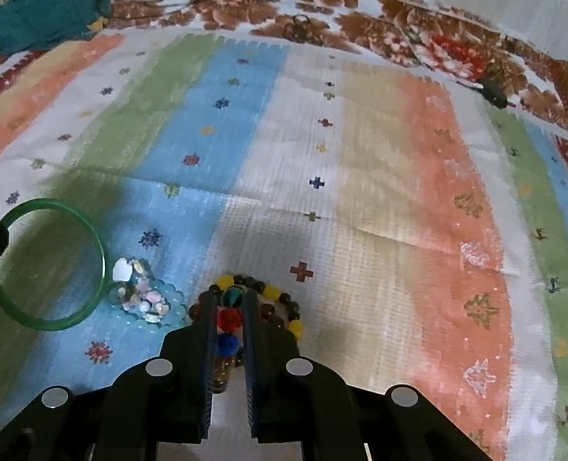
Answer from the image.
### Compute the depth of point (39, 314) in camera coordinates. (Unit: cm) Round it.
23 centimeters

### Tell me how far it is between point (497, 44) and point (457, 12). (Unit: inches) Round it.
5 inches

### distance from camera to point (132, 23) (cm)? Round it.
60 centimeters

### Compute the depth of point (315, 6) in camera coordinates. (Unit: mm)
661 millimeters

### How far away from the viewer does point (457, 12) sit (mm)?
676 millimeters

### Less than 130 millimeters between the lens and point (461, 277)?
no

